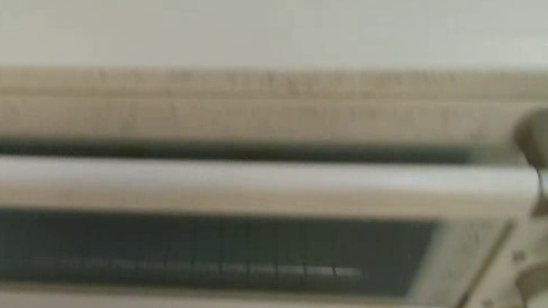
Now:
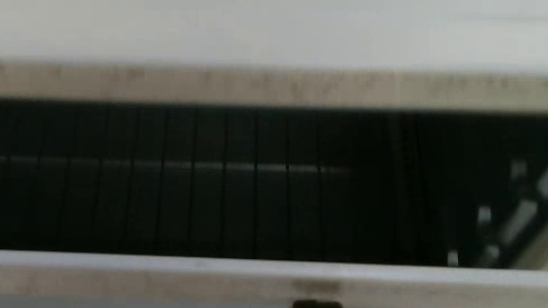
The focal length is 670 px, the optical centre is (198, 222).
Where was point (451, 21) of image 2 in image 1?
[392, 48]
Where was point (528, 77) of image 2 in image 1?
[442, 83]
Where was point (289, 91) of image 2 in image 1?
[287, 95]
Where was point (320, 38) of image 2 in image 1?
[306, 60]
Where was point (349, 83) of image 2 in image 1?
[326, 89]
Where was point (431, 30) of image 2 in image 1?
[379, 54]
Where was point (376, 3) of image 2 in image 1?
[344, 37]
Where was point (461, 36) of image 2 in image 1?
[398, 57]
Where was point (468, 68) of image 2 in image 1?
[402, 78]
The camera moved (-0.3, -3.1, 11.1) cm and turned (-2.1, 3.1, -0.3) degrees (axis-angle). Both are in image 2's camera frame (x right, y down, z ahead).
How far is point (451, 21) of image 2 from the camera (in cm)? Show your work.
Same point in image 1: (392, 48)
Lens distortion: small
With the camera's turn undone = (392, 48) rotated by (2.1, -3.1, 0.3) degrees = (356, 25)
Disparity in x = 356 - 451 = -95 px
Pixels from centre = 356 - 198 = 158 px
Depth = (focal length · move right - pixels from centre · move ahead) / disparity = (670 · (-0.3) - 158 · 11.1) / (-95) = (-201 - 1753.8) / (-95) = -1954.8 / (-95) = 20.6 cm
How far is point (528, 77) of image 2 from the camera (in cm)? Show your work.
Same point in image 1: (442, 83)
Lens distortion: small
With the camera's turn undone = (442, 83) rotated by (2.1, -3.1, 0.3) degrees = (404, 61)
Disparity in x = 404 - 528 = -124 px
Pixels from centre = 404 - 198 = 206 px
Depth = (focal length · move right - pixels from centre · move ahead) / disparity = (670 · (-0.3) - 206 · 11.1) / (-124) = (-201 - 2286.6) / (-124) = -2487.6 / (-124) = 20.1 cm
